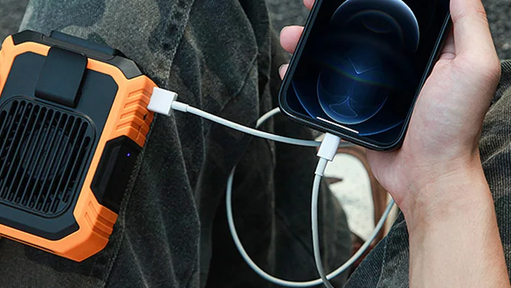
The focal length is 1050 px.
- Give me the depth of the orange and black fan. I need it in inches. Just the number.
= 21.5
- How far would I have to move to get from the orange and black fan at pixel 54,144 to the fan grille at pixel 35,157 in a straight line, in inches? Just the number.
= 0.5
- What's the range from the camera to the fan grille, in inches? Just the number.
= 21.5
